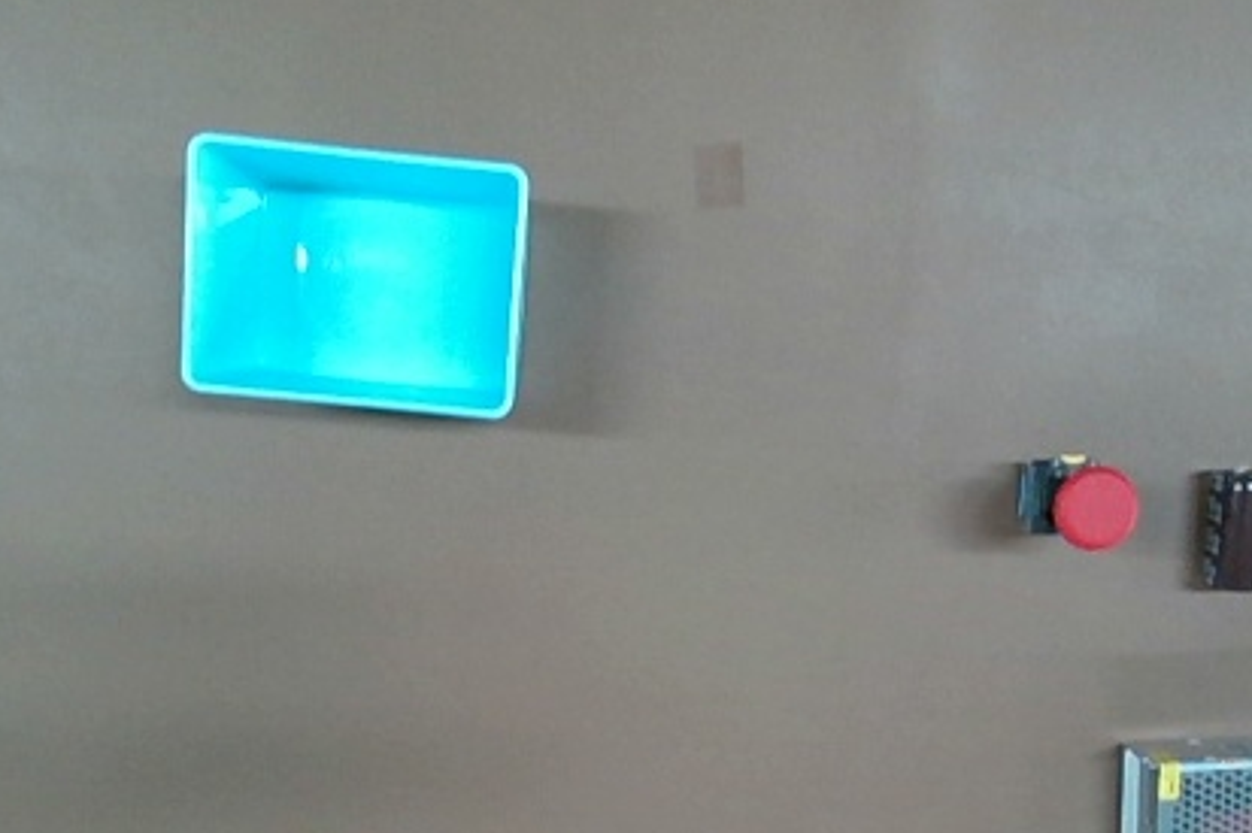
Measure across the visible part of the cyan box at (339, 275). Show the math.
Physical size ≈ 15.1 cm
Opposite edges: (185, 261), (523, 293)
Size in pixels = √((523 - 185)² + (293 - 261)²) = 340 px
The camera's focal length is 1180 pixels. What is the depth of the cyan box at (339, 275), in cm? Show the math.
Depth = focal length × physical size / size in pixels = 1180 × 15.1 / 340 = 52.4 cm
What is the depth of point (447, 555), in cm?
59.7
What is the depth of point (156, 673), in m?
0.60
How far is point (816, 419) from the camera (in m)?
0.59
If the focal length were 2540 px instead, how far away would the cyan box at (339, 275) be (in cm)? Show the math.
Depth = focal length × physical size / size in pixels = 2540 × 15.1 / 340 = 112.8 cm
